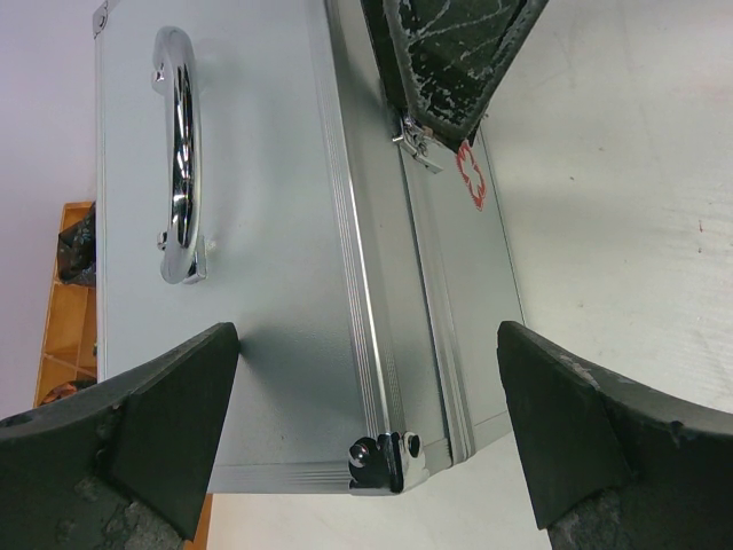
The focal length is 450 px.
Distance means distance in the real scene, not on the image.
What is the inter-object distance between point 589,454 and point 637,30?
0.809 feet

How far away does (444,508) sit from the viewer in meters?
0.268

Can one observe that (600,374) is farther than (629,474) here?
Yes

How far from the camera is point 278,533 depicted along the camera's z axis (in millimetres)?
338

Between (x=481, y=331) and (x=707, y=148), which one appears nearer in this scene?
(x=481, y=331)

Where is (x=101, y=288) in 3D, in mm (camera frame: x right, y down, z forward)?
(-124, 6, 202)

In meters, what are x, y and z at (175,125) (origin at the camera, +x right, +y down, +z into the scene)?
(-0.070, -0.052, 0.156)

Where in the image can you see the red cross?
(471, 174)

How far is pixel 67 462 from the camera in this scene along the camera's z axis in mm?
65

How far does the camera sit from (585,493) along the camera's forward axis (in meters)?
0.088

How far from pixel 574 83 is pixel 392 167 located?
16.0 cm

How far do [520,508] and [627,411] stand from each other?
0.203 meters

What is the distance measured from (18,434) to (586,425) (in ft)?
0.316

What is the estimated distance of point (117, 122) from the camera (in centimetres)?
21.4

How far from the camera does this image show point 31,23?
460 millimetres

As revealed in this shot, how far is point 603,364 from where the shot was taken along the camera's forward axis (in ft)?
0.755

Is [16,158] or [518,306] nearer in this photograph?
[518,306]

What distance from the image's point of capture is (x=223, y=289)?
0.523 feet
